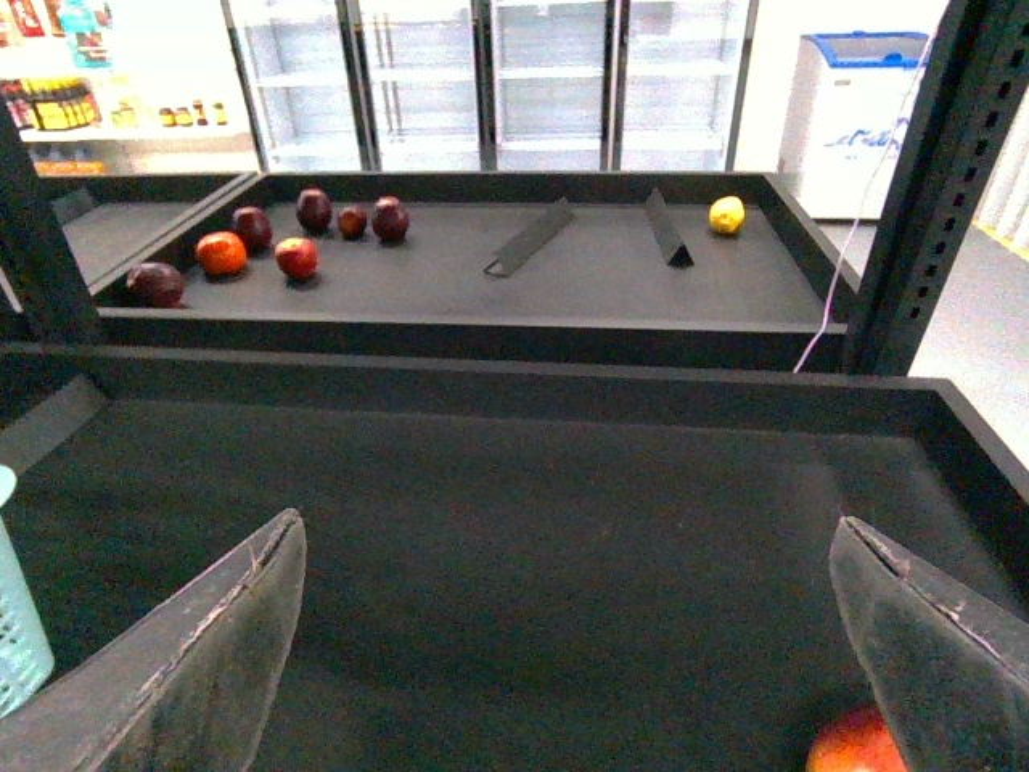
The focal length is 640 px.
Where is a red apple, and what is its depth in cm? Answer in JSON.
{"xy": [295, 253], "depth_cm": 111.5}
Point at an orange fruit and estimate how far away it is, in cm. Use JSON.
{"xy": [219, 250], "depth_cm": 114.3}
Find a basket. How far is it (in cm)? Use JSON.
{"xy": [26, 658], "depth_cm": 48.1}
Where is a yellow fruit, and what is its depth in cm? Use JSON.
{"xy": [727, 216], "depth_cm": 127.8}
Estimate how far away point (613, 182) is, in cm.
146.0
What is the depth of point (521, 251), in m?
1.227
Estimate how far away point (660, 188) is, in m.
1.455
